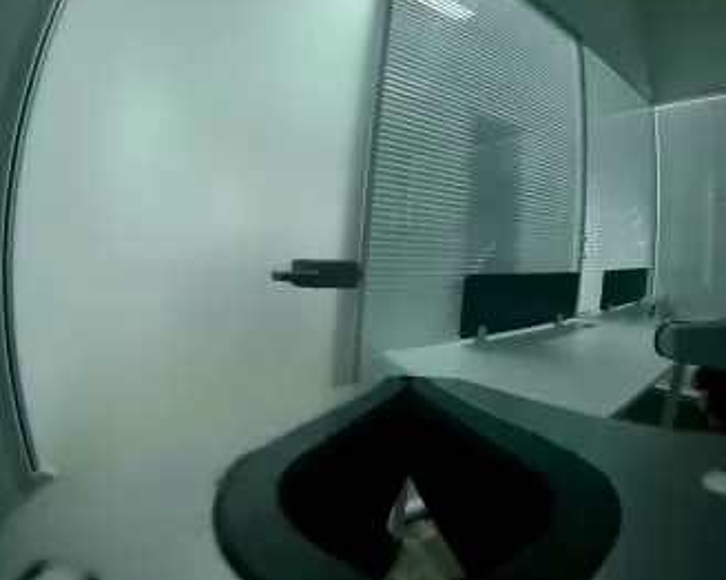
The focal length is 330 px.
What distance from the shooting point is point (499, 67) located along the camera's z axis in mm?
1054

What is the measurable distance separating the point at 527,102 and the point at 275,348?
4.406 feet

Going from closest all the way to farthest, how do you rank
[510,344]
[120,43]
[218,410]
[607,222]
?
[120,43] → [218,410] → [510,344] → [607,222]

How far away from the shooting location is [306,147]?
81.9cm

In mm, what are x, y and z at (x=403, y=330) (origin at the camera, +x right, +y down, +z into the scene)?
(129, 133, 1075)

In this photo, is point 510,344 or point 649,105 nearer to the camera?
point 510,344

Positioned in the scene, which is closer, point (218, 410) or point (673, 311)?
point (218, 410)

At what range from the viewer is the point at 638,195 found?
173.0 cm

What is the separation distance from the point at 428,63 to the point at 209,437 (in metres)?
1.304

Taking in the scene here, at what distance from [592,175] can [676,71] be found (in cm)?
144.6

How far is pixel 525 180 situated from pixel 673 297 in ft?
5.920

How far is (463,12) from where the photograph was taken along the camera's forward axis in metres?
0.934

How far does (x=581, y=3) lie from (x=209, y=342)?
7.684ft

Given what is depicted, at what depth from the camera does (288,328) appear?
90.7cm

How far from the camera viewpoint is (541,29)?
1.125 m

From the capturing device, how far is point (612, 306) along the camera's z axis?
5.452 feet

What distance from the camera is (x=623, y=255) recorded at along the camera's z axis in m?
1.697

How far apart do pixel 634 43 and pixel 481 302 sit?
2.339m

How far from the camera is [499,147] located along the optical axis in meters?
1.125

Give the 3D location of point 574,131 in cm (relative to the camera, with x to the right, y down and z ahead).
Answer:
(105.3, -75.9, 133.0)

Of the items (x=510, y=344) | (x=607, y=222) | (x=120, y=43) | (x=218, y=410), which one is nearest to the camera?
(x=120, y=43)

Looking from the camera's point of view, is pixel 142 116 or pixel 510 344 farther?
pixel 510 344

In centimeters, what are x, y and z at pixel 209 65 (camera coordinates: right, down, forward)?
(-39.2, -52.0, 66.4)
